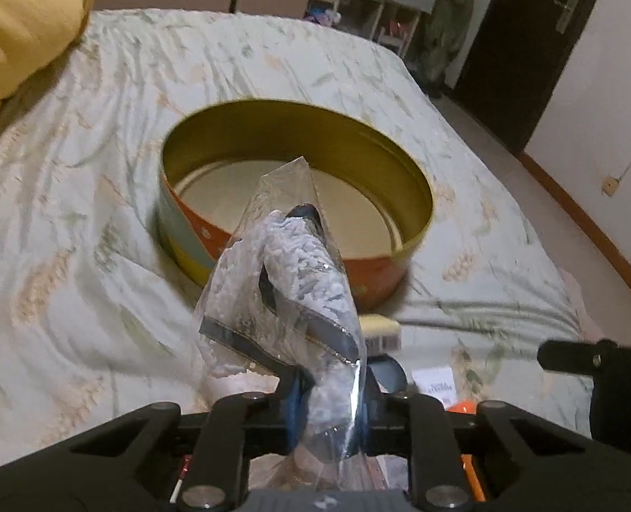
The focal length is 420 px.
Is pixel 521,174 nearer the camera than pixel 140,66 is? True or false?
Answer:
false
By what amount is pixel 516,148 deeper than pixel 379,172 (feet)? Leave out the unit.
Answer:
6.3
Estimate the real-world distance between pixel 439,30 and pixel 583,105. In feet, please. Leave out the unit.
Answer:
4.2
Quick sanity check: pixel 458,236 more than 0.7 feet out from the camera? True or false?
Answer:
true
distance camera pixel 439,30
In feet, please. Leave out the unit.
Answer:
8.7
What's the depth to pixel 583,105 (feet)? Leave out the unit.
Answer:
6.2
